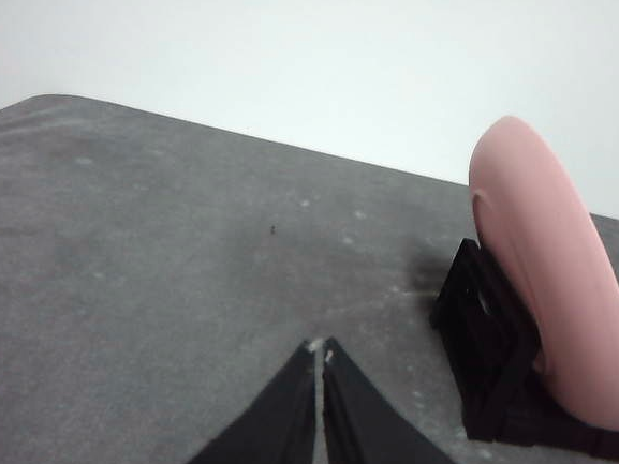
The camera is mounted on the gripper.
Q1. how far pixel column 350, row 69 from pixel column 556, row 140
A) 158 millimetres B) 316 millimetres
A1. B

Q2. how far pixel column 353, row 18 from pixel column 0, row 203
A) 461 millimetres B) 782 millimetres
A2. A

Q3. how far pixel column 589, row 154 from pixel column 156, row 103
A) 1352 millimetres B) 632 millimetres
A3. B

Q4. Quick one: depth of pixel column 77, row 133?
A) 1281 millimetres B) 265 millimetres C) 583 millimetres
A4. C

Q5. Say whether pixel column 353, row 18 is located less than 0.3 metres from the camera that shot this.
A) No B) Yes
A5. A

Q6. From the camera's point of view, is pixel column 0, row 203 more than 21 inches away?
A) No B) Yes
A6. A

